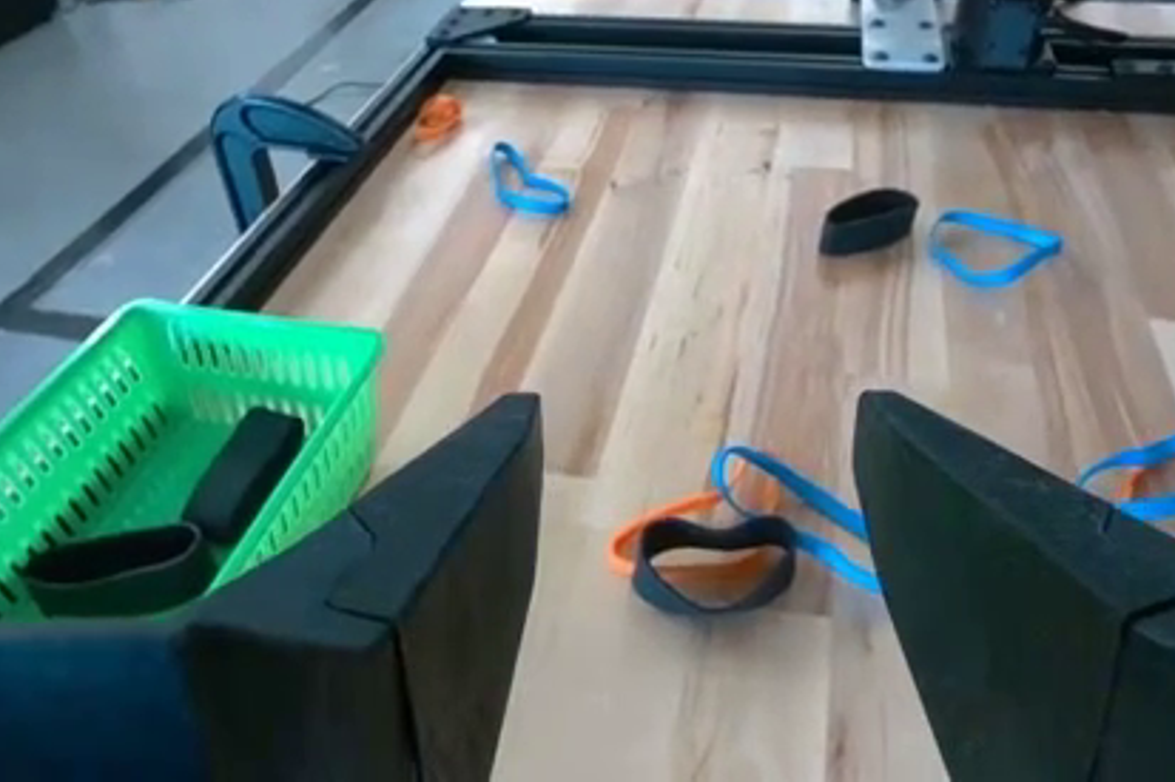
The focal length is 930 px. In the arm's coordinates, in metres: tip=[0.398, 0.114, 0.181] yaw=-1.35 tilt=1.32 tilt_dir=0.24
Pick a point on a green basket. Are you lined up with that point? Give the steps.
Green basket: at (83, 481)
Going straight down, the gripper lands: below the image
Gap right in the image ≈ -0.220 m
Gap up in the image ≈ 0.152 m
Image right, in the arm's axes = (cos(yaw), sin(yaw)) = (cos(-1.35), sin(-1.35)) = (0.219, -0.976)
Image up, in the arm's axes = (-sin(yaw), cos(yaw)) = (0.976, 0.219)
Move = gap right × image right + gap up × image up = -0.220 × (0.219, -0.976) + 0.152 × (0.976, 0.219) = (0.100, 0.248) m
New position = tip + move = (0.398, 0.114) + (0.100, 0.248) = (0.498, 0.362) m
Distance to move = √(0.100² + 0.248²) = 0.267 m
Lined up (within 0.02 m)? 0.267 ≥ 0.02, so no
